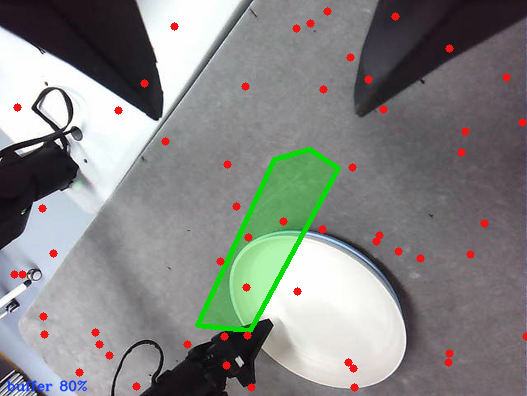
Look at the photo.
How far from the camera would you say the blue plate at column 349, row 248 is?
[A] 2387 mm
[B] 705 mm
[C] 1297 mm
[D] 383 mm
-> [D]
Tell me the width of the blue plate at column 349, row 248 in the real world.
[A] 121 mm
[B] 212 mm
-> [B]
